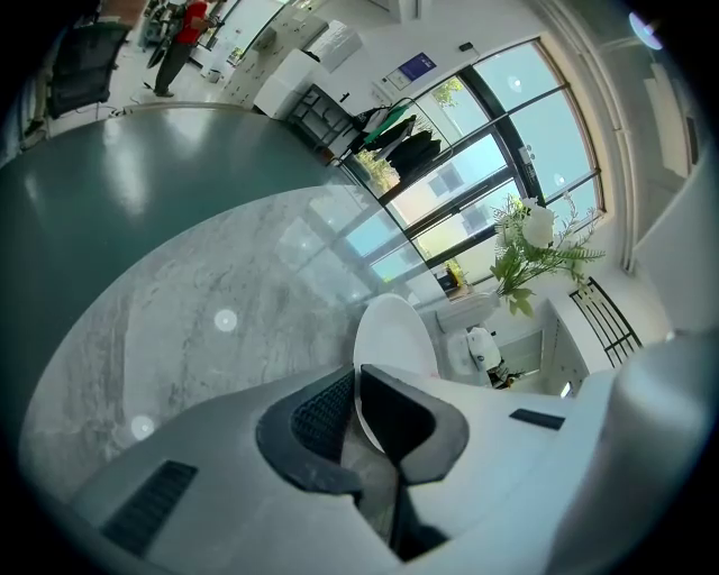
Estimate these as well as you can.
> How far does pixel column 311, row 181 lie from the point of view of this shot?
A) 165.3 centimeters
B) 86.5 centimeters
A)
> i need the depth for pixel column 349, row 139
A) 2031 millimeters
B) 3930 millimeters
A)
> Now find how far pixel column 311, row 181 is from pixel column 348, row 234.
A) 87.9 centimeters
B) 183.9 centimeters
B)
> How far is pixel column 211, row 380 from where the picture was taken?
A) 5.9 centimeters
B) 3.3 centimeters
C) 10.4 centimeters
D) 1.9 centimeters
A)
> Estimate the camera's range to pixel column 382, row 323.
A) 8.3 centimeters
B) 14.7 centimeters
B)
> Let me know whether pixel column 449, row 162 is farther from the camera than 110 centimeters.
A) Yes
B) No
A)
